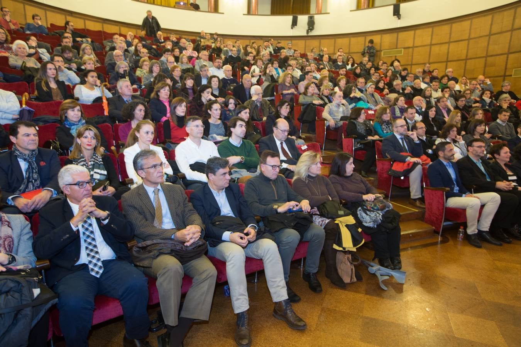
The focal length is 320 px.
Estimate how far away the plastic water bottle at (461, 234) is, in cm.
323.2
